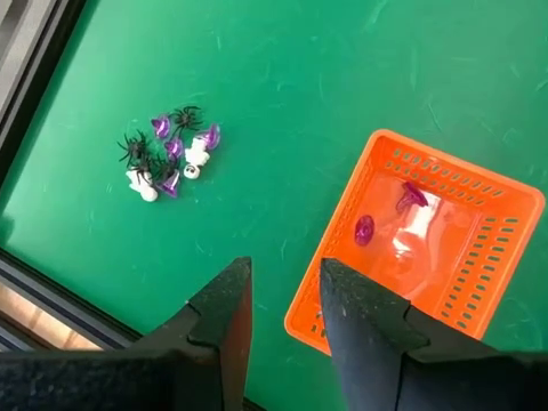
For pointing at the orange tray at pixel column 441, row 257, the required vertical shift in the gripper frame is down.
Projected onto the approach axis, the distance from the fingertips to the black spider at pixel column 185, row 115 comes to 10 inches.
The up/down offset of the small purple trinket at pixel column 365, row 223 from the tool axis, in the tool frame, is 2 inches down.
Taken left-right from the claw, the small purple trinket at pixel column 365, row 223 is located 3 inches right.
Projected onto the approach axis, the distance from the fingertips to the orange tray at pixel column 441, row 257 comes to 6 inches.
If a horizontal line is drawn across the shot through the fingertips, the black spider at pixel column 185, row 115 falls above it.
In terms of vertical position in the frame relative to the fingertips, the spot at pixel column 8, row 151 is further up.
